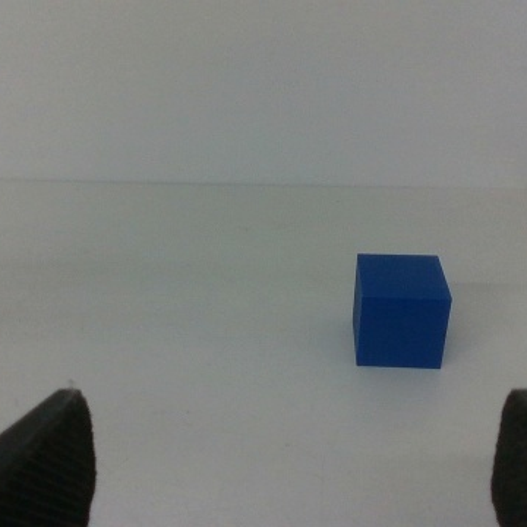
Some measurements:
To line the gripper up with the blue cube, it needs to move 7.0 centimeters to the right.
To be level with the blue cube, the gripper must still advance 23.7 centimeters.
